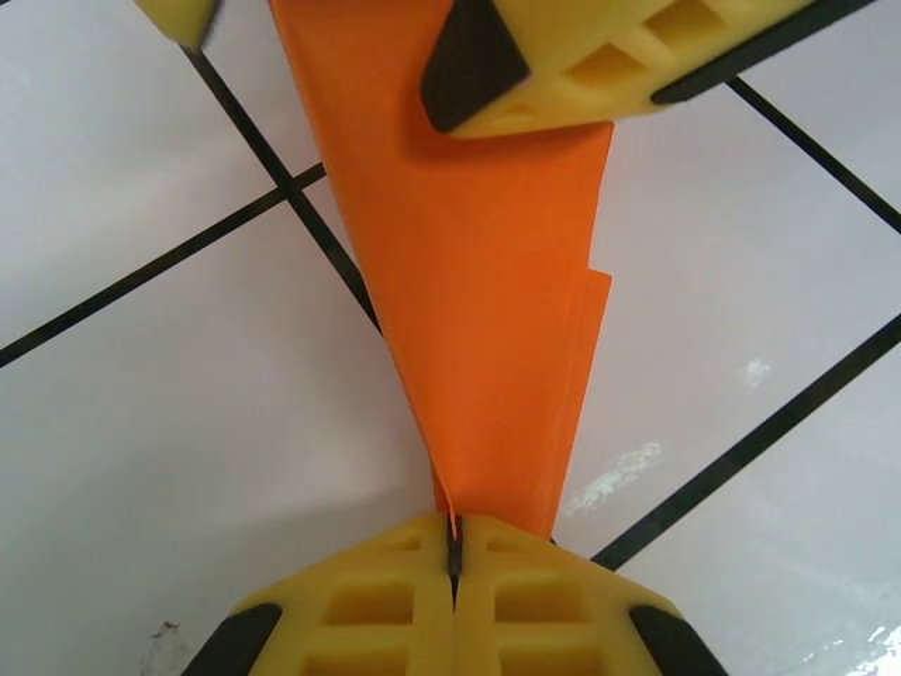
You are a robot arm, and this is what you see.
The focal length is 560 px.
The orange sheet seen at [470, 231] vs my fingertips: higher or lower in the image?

Higher.

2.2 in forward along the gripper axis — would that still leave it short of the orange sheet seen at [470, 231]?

No.

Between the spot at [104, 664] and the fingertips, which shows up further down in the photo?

The spot at [104, 664].

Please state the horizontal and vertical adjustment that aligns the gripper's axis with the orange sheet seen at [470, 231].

0.1 in to the right and 1.6 in up.

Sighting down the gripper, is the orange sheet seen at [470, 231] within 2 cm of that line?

No.

